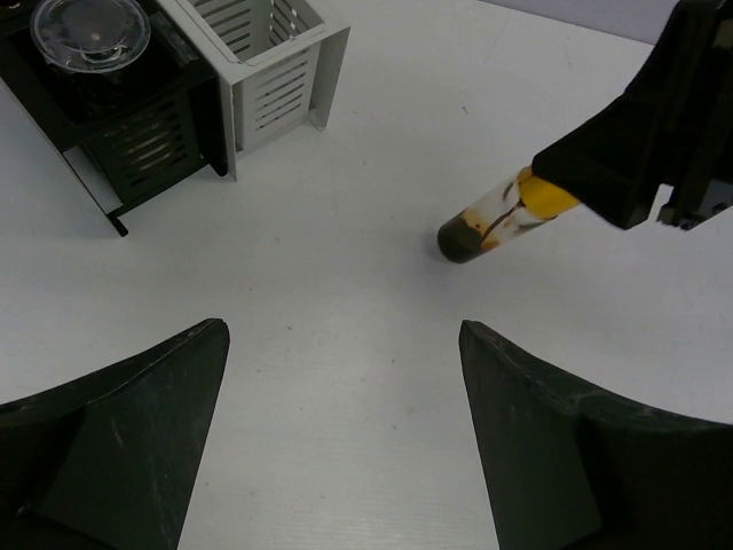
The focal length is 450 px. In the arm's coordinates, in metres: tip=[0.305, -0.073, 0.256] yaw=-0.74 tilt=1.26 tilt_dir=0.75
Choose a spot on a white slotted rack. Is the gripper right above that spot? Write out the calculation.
White slotted rack: pixel (275, 80)
Spot straight below the gripper: (281, 399)
Gap right in the image: about -0.029 m
Gap up in the image: about 0.225 m
Image right, in the arm's axes = (cos(yaw), sin(yaw)) = (cos(-0.74), sin(-0.74)) = (0.738, -0.674)
Image up, in the arm's axes = (-sin(yaw), cos(yaw)) = (0.674, 0.738)
Move = gap right * image right + gap up * image up = -0.029 * (0.738, -0.674) + 0.225 * (0.674, 0.738) = (0.130, 0.186) m
New position = tip + move = (0.305, -0.073) + (0.130, 0.186) = (0.435, 0.113) m
Distance to move = sqrt(0.130^2 + 0.186^2) = 0.227 m
Lined up (within 0.02 m)? 0.227 >= 0.02, so no
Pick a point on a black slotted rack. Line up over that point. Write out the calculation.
Black slotted rack: pixel (149, 149)
Spot straight below the gripper: (281, 399)
Gap right in the image: about -0.112 m
Gap up in the image: about 0.162 m
Image right, in the arm's axes = (cos(yaw), sin(yaw)) = (cos(-0.74), sin(-0.74)) = (0.738, -0.674)
Image up, in the arm's axes = (-sin(yaw), cos(yaw)) = (0.674, 0.738)
Move = gap right * image right + gap up * image up = -0.112 * (0.738, -0.674) + 0.162 * (0.674, 0.738) = (0.027, 0.195) m
New position = tip + move = (0.305, -0.073) + (0.027, 0.195) = (0.332, 0.122) m
Distance to move = sqrt(0.027^2 + 0.195^2) = 0.197 m
Lined up to begin with (within 0.02 m)? 0.197 >= 0.02, so no
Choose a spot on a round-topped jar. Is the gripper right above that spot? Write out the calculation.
Round-topped jar: pixel (89, 29)
Spot straight below the gripper: (281, 399)
Gap right in the image: about -0.139 m
Gap up in the image: about 0.192 m
Image right, in the arm's axes = (cos(yaw), sin(yaw)) = (cos(-0.74), sin(-0.74)) = (0.738, -0.674)
Image up, in the arm's axes = (-sin(yaw), cos(yaw)) = (0.674, 0.738)
Move = gap right * image right + gap up * image up = -0.139 * (0.738, -0.674) + 0.192 * (0.674, 0.738) = (0.027, 0.235) m
New position = tip + move = (0.305, -0.073) + (0.027, 0.235) = (0.332, 0.162) m
Distance to move = sqrt(0.027^2 + 0.235^2) = 0.237 m
Lined up (within 0.02 m)? 0.237 >= 0.02, so no
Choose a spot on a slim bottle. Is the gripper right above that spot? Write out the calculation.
Slim bottle: pixel (494, 224)
Spot straight below the gripper: (281, 399)
Gap right in the image: about 0.148 m
Gap up in the image: about 0.130 m
Image right, in the arm's axes = (cos(yaw), sin(yaw)) = (cos(-0.74), sin(-0.74)) = (0.738, -0.674)
Image up, in the arm's axes = (-sin(yaw), cos(yaw)) = (0.674, 0.738)
Move = gap right * image right + gap up * image up = 0.148 * (0.738, -0.674) + 0.130 * (0.674, 0.738) = (0.197, -0.004) m
New position = tip + move = (0.305, -0.073) + (0.197, -0.004) = (0.502, -0.077) m
Distance to move = sqrt(0.197^2 + (-0.004)^2) = 0.197 m
Lined up (within 0.02 m)? 0.197 >= 0.02, so no
